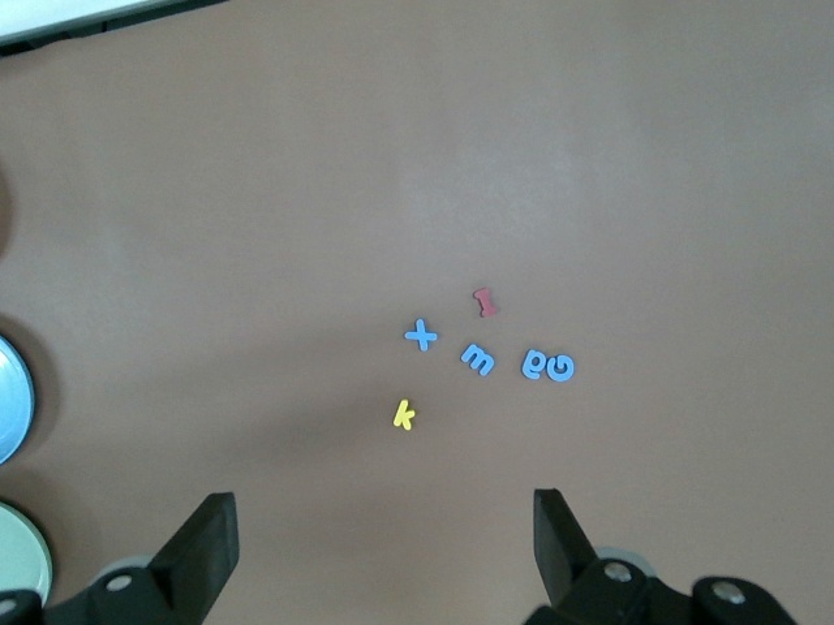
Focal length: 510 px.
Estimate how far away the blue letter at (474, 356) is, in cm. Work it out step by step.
Real size ≈ 3.7 cm
Opposite edges: (465, 350), (490, 368)
Apparent size = √((490 − 465)² + (368 − 350)²) = 31 px
Distance = focal length × real size / apparent size = 510 × 3.7 / 31 = 60.9 cm
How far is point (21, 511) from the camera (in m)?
0.63
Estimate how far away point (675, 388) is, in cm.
59.6
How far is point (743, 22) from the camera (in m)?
0.55
